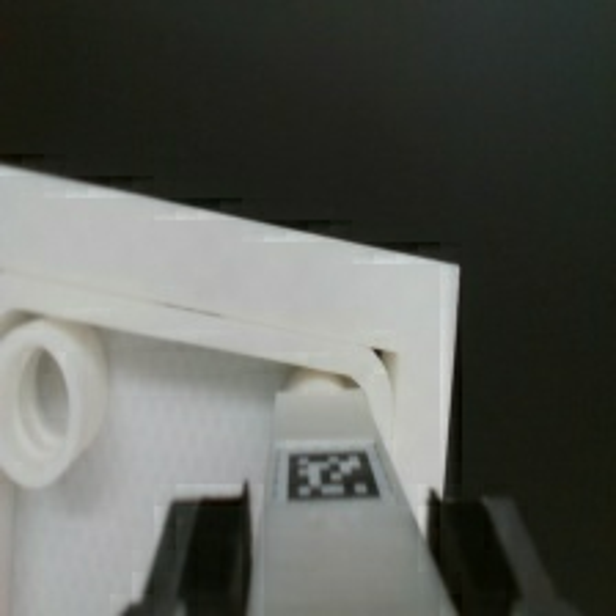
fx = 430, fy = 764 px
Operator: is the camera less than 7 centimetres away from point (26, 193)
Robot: No
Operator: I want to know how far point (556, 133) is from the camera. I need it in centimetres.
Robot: About 18.5 centimetres from the camera.
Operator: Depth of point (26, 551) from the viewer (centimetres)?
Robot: Maybe 17.7 centimetres.
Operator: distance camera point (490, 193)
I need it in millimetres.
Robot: The camera is 185 millimetres from point (490, 193).
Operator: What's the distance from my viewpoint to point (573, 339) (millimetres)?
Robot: Looks like 189 millimetres.
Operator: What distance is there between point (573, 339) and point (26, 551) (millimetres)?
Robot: I get 235 millimetres.
